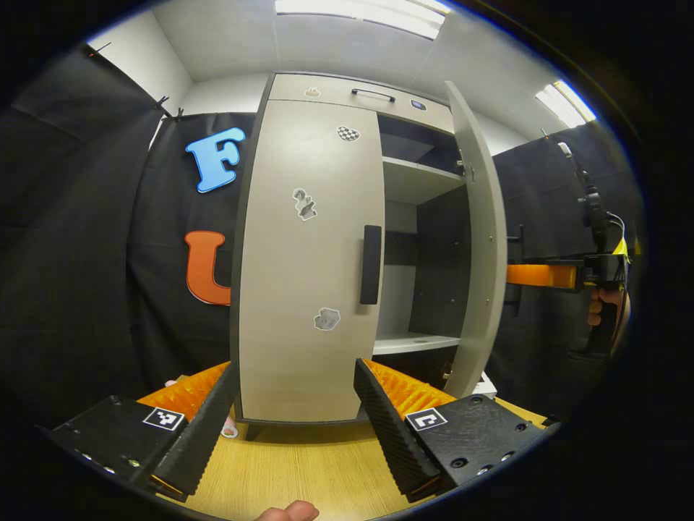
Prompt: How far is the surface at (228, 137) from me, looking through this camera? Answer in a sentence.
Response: The surface at (228, 137) is at a depth of 72.1 cm.

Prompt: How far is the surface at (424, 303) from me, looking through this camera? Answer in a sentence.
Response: The surface at (424, 303) is at a depth of 64.3 cm.

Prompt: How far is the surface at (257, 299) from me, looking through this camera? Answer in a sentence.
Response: The surface at (257, 299) is at a depth of 34.3 cm.

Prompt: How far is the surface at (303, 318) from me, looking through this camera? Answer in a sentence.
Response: The surface at (303, 318) is at a depth of 36.2 cm.

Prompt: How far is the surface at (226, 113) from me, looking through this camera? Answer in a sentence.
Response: The surface at (226, 113) is at a depth of 72.3 cm.

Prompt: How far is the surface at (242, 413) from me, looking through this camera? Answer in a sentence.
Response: The surface at (242, 413) is at a depth of 33.3 cm.

